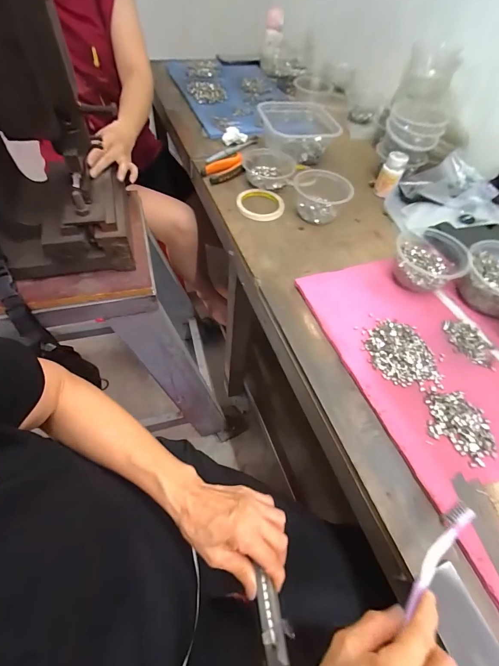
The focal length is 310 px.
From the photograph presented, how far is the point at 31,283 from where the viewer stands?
1.693ft

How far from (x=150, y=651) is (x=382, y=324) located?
1.569ft

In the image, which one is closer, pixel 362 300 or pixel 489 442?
pixel 489 442

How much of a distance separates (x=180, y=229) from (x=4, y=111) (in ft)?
1.43

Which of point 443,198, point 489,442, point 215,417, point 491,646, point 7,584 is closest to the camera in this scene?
point 7,584

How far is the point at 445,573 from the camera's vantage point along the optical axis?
30.9 cm

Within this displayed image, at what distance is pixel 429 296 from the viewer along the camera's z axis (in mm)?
516

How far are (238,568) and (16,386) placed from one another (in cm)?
27.7

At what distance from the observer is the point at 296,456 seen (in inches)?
44.35

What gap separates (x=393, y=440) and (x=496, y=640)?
0.19 meters

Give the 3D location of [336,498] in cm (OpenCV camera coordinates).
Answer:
(29.2, 55.7, 103.4)

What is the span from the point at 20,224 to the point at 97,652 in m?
0.55

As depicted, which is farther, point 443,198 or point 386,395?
point 443,198

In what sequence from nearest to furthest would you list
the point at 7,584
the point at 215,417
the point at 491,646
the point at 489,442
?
the point at 7,584 → the point at 491,646 → the point at 489,442 → the point at 215,417

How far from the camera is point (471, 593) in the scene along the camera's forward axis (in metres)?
0.30

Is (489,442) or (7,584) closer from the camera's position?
(7,584)

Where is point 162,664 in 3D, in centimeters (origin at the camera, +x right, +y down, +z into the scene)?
(-9.2, 35.0, 32.5)

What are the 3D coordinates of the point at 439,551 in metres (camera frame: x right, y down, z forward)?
(0.180, 0.205, 0.289)

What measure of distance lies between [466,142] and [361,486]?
0.80 metres

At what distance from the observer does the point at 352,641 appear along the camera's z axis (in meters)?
0.24

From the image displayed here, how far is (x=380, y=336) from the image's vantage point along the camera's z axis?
45.5 cm

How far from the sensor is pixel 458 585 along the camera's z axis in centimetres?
30.5

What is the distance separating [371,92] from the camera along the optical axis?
0.97 m
